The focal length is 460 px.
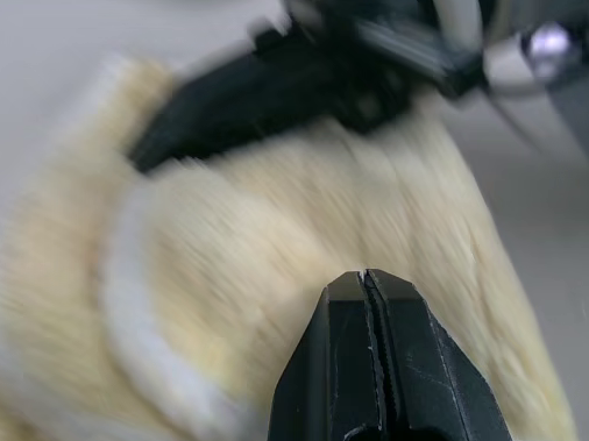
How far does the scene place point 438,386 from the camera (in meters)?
0.061

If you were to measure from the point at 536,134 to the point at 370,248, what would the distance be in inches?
6.13

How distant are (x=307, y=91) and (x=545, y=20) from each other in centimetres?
10.3

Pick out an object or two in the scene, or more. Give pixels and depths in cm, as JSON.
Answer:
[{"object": "towel", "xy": [218, 256], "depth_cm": 9.1}]

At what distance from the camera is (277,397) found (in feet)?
0.208

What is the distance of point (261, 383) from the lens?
78 millimetres

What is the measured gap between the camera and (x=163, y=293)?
0.280ft

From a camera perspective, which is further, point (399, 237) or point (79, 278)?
point (399, 237)

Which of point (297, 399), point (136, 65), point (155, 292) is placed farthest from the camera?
point (136, 65)

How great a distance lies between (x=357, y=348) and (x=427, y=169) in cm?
7.9

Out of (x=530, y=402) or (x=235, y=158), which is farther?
(x=235, y=158)

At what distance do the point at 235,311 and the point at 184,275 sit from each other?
12mm

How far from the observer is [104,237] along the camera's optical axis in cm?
9.5

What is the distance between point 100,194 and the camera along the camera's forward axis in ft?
0.352

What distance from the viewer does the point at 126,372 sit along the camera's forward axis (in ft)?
0.251

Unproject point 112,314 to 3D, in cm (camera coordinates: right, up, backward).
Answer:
(-3.2, -1.7, -8.2)

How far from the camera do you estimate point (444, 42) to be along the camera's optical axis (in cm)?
12.2

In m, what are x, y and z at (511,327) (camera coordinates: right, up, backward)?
(0.044, -0.022, -0.090)
